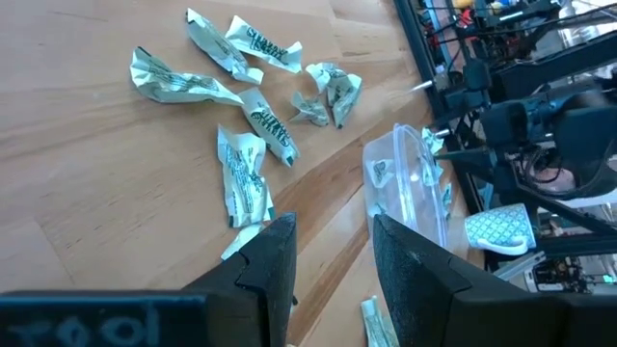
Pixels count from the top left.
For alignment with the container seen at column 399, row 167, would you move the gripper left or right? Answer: right
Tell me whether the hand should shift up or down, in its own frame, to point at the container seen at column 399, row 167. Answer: down
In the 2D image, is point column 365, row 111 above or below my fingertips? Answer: above
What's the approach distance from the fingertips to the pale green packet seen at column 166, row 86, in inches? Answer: approx. 2.5 in
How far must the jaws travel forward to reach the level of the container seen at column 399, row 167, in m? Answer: approx. 0.176 m
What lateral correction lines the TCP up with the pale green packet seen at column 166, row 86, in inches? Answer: 3.3 in to the left
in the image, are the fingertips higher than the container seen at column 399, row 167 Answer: no
